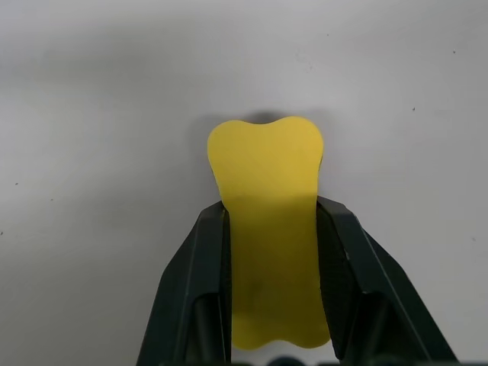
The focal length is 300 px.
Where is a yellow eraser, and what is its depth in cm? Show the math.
Pixel: (266, 175)
Edge pixels: (264, 124), (271, 341)
Span in pixels = sqrt((271 - 264)^2 + (341 - 124)^2) = 217 px
Actual span ≈ 6.3 cm
Depth = focal length * actual span / span in pixels = 300 * 6.3 / 217 = 8.7 cm
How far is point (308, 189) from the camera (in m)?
0.089
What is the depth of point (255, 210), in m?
0.088
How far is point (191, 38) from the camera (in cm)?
10.7
